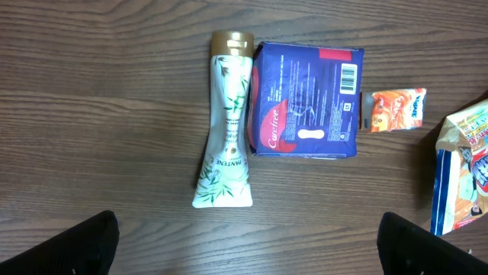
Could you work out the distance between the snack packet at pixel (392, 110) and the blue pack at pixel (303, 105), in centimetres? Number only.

12.7

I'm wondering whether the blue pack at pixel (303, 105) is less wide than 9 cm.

no

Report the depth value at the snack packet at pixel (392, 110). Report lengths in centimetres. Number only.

30.8

